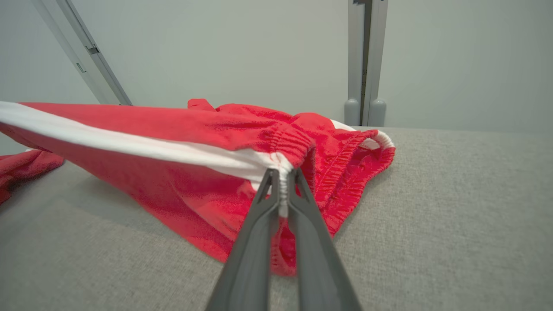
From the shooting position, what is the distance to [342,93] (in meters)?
0.60

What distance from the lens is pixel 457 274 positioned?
0.13 metres

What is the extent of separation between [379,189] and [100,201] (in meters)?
0.29

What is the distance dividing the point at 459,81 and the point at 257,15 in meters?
0.51

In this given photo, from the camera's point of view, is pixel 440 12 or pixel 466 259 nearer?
pixel 466 259

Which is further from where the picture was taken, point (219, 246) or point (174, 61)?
point (174, 61)

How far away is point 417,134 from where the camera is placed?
0.843 feet

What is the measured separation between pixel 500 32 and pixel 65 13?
1309 mm

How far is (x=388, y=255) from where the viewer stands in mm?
145

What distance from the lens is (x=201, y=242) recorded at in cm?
16.9

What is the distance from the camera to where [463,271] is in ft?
0.42

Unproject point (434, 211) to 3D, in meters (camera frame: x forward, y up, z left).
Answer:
(0.166, -0.044, -0.124)

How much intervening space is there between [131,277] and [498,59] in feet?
2.28

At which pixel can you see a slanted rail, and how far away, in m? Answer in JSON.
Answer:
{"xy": [82, 52], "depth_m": 0.820}

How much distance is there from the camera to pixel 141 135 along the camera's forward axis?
0.486 feet

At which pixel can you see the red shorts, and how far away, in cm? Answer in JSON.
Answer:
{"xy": [173, 172], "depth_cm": 15.6}

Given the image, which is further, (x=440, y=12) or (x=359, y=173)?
(x=440, y=12)

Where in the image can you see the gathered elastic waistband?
(293, 144)

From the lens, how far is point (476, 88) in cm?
46.9

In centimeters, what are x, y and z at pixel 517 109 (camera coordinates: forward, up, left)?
(46.0, 10.5, -54.6)

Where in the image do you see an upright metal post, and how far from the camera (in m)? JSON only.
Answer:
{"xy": [376, 56], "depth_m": 0.509}
